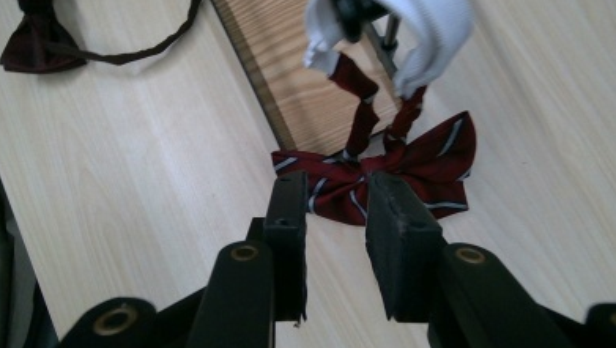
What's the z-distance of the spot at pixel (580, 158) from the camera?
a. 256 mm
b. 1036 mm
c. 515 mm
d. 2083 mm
a
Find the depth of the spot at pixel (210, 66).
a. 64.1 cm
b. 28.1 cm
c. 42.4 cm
b
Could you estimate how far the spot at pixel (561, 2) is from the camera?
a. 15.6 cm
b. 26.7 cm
b
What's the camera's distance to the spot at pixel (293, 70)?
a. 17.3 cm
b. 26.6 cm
b
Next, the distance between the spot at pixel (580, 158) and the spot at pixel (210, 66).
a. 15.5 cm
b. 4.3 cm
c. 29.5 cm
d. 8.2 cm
c
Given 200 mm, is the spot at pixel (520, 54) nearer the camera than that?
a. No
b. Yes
a
